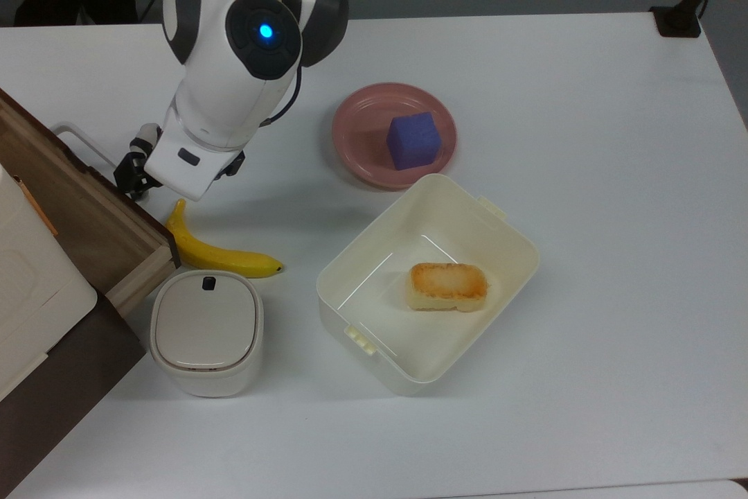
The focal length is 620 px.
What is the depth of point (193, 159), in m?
0.61
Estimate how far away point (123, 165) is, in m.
0.71
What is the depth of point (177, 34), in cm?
55.4
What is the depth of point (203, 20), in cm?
53.2
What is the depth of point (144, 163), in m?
0.69
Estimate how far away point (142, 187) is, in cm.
73.5
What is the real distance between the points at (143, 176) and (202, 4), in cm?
23.0
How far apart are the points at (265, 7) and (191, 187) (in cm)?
18.7
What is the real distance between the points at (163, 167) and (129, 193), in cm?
18.4
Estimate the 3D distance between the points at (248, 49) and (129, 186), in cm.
28.2
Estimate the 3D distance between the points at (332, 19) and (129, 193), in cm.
33.2
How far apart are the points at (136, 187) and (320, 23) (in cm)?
29.6
